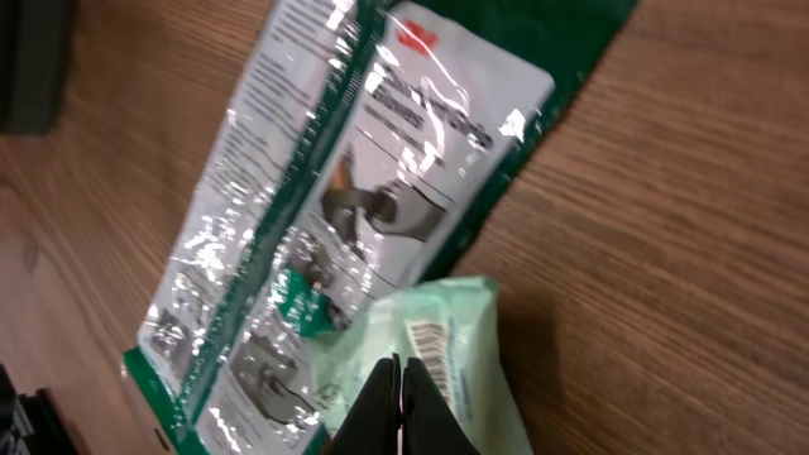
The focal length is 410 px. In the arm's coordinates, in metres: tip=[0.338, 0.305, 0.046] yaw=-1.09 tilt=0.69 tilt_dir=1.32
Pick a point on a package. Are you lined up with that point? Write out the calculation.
Package: at (402, 96)
Where the gripper would land, going straight down: (446, 350)
Offset right in the picture ~ -0.030 m
Offset up in the picture ~ 0.083 m
Picture right, in the arm's axes = (cos(yaw), sin(yaw)) = (cos(-1.09), sin(-1.09)) = (0.462, -0.887)
Picture up, in the arm's axes = (-sin(yaw), cos(yaw)) = (0.887, 0.462)
Move = offset right * picture right + offset up * picture up = -0.030 * (0.462, -0.887) + 0.083 * (0.887, 0.462) = (0.060, 0.065) m
Goal = tip + move = (0.338, 0.305) + (0.060, 0.065) = (0.398, 0.370) m
Length of the move = sqrt(0.060**2 + 0.065**2) = 0.088 m
Lined up (within 0.02 m)? 0.088 >= 0.02, so no
